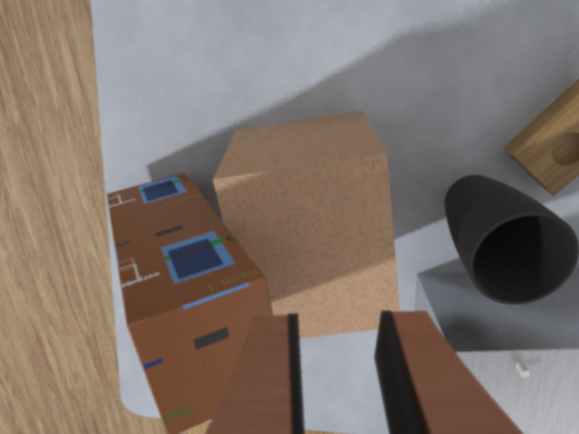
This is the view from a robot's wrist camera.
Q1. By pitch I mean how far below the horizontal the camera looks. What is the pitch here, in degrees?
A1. 65

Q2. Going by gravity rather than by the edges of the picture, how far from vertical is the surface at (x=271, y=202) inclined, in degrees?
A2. 90

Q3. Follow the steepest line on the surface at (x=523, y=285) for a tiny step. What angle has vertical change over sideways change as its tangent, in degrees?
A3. 88

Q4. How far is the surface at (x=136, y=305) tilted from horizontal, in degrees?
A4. 90

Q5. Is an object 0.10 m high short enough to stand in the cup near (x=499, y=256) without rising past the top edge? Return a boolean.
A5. False

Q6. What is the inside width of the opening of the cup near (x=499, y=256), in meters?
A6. 0.04

